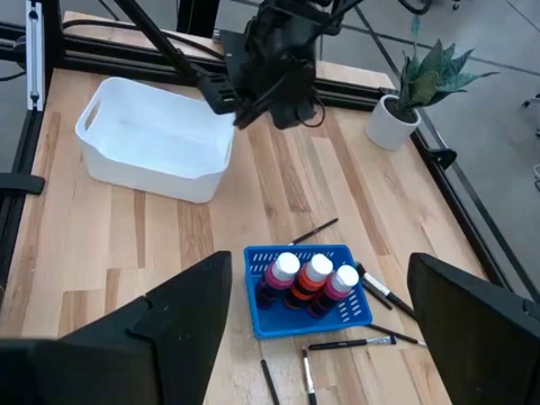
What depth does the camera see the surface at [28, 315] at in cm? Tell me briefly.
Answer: Maybe 39.9 cm.
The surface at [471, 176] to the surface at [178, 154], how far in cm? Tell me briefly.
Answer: It's about 241.4 cm.
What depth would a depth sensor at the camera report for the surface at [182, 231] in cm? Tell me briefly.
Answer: Somewhere near 51.6 cm.
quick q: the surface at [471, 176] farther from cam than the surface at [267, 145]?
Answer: Yes.
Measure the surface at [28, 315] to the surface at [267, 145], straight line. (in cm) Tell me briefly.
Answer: ~43.8 cm
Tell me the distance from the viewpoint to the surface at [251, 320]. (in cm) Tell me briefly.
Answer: Estimated at 43.0 cm.
